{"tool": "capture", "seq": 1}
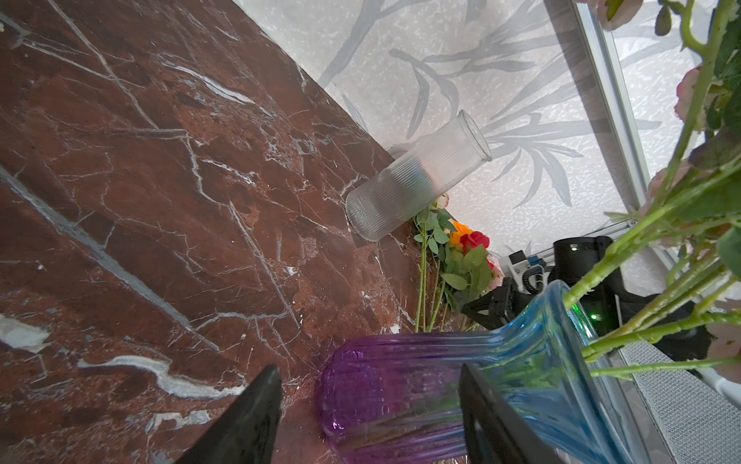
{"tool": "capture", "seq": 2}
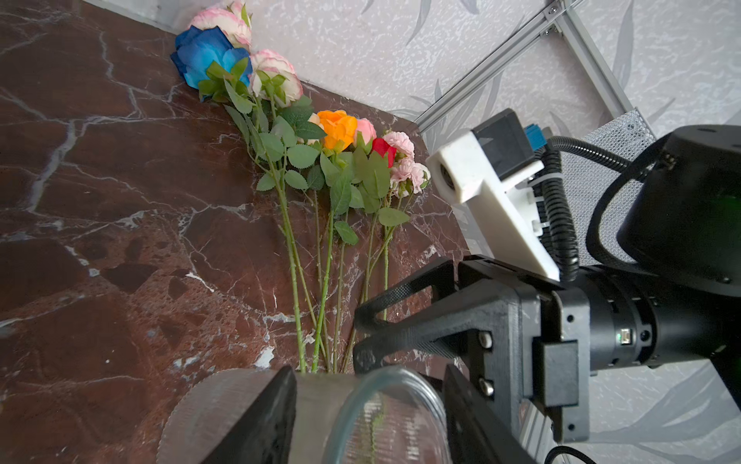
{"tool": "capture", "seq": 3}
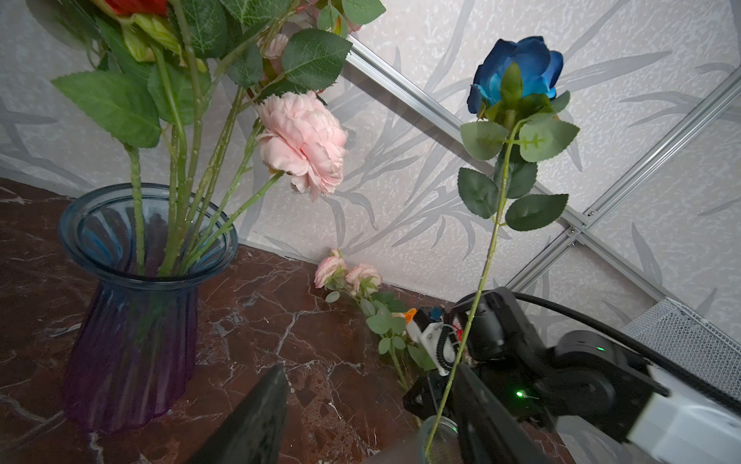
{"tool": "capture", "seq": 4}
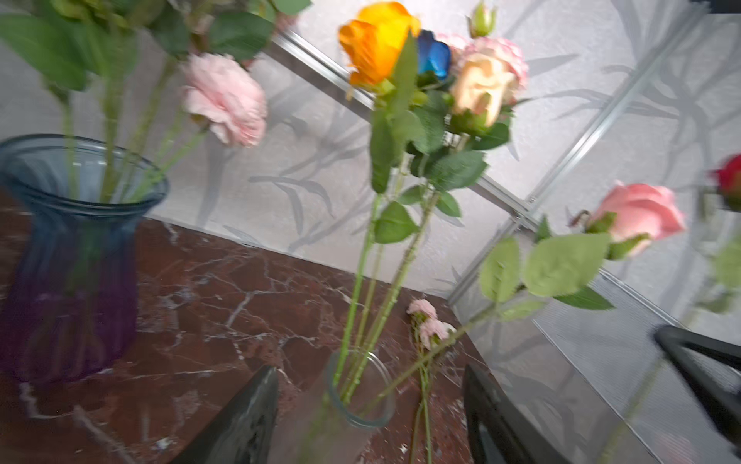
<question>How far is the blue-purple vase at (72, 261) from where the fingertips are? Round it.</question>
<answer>29 cm</answer>
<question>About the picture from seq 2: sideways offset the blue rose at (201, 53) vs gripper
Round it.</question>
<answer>Left: 17 cm</answer>
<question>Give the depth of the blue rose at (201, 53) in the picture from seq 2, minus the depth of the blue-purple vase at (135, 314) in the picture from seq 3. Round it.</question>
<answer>7 cm</answer>
